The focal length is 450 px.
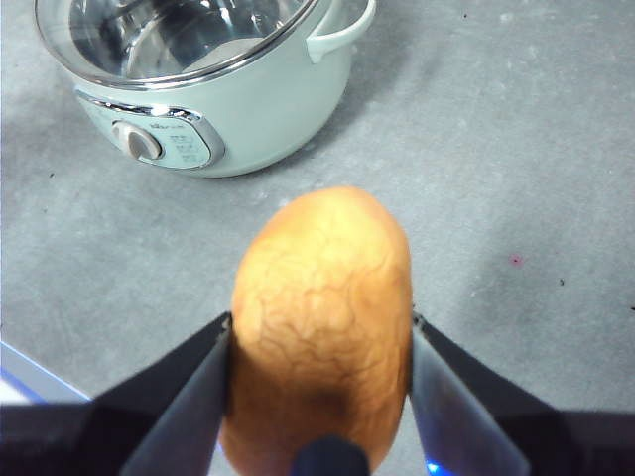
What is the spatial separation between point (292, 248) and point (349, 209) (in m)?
0.02

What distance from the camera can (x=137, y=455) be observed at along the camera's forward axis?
0.238ft

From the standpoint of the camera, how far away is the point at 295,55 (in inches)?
12.96

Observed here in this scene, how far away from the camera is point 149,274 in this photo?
402 mm

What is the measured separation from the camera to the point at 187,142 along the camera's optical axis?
34.8 centimetres

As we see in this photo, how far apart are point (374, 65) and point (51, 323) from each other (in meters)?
0.39

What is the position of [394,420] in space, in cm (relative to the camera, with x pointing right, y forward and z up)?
(1.6, 10.7, -4.4)

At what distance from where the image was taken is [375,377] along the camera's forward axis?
0.332 feet

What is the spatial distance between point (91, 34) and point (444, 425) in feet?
1.39

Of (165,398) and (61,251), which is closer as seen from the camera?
(165,398)

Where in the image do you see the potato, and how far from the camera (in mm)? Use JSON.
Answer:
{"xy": [319, 328], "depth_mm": 98}

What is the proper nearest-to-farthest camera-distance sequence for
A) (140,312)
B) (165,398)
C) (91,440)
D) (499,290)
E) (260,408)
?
(91,440) → (165,398) → (260,408) → (499,290) → (140,312)

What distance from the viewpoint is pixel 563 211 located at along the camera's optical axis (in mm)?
372

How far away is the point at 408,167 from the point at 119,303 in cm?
28.5

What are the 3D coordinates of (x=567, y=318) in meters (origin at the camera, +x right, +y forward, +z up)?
(0.181, 0.338, -0.062)

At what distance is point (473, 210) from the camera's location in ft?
1.26

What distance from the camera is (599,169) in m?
0.38

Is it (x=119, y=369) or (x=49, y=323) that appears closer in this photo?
(x=119, y=369)
